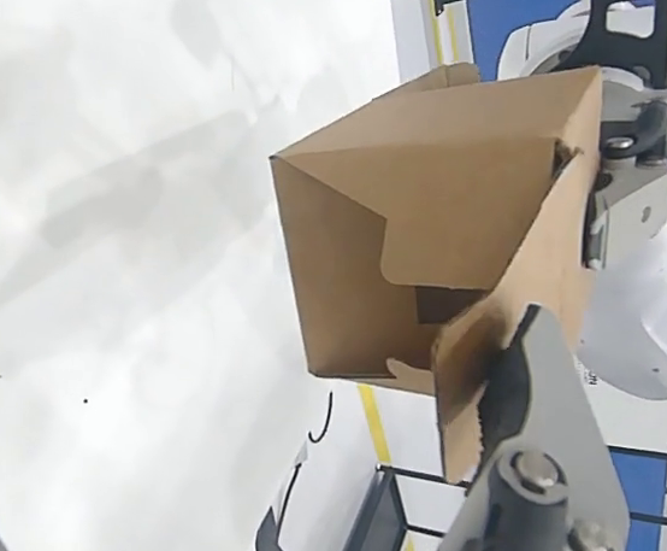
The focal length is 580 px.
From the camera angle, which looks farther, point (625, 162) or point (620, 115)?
point (620, 115)

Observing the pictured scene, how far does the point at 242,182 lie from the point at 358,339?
0.722 ft

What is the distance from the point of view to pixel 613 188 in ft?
0.64

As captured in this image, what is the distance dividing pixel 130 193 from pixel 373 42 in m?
0.41

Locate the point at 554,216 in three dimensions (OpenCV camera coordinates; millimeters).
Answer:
(54, -14, 153)

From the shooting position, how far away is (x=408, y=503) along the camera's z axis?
250.8 centimetres

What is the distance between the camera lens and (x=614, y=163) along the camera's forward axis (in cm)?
20.9

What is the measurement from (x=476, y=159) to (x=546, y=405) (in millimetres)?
72

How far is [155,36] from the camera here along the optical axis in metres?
0.30

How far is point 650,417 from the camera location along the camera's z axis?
142.17 inches

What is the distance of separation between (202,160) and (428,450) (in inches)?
106.19

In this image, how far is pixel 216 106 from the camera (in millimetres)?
355

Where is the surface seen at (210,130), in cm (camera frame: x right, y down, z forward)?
(-7.5, -8.9, 34.9)

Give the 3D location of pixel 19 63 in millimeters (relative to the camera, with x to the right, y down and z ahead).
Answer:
(-129, -89, 221)

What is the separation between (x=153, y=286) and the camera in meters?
0.31

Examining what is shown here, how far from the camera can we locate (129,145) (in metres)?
0.28

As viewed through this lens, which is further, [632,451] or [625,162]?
[632,451]

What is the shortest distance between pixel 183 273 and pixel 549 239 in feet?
0.75

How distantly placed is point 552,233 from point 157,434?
24.3 centimetres

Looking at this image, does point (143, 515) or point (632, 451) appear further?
point (632, 451)

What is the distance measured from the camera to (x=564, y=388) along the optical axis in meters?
0.11

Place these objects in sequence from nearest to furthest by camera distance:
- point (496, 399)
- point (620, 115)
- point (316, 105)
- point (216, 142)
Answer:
point (496, 399)
point (620, 115)
point (216, 142)
point (316, 105)

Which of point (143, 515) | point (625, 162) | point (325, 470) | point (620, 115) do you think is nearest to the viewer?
point (625, 162)
